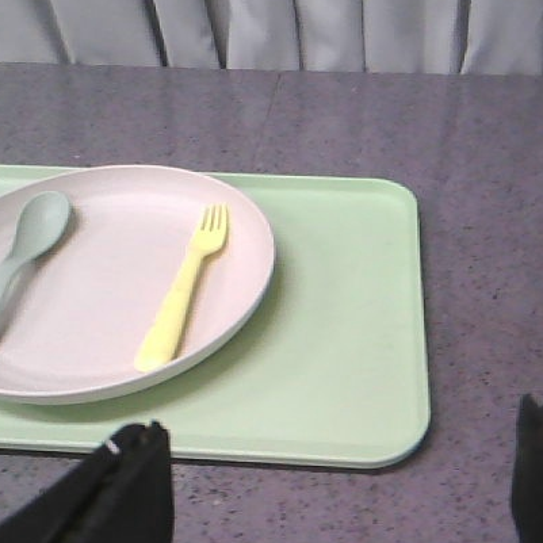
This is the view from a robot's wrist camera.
Quick one: fingertip distance to the tray @ (321, 381) in centimetres? Digits only.
26.5

The plate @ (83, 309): nearer than 86 centimetres to the end effector's fingertips?
Yes

